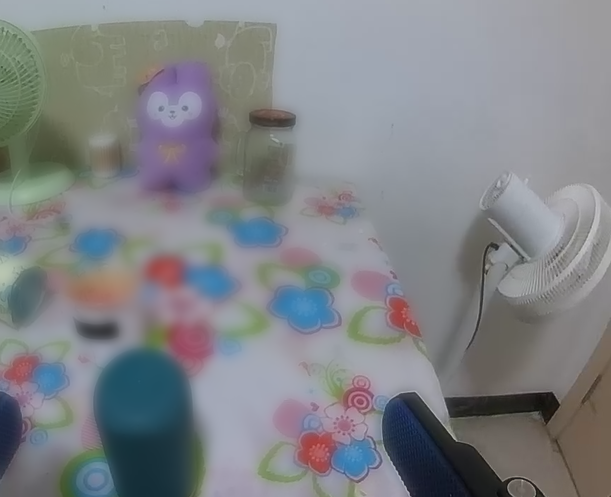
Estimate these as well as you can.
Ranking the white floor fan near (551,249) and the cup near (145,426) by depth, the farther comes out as the white floor fan.
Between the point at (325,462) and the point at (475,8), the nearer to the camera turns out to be the point at (325,462).
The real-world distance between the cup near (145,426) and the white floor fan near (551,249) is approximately 742 millimeters.
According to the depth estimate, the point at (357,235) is 633 millimeters from the camera.
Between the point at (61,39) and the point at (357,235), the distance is 620 millimeters.
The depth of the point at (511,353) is 1147 millimeters.
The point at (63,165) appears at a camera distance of 714 millimeters.
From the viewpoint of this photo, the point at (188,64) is 681 millimeters away.
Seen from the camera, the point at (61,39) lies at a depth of 634 millimeters.
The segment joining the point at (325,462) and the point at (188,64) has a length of 645 millimeters.
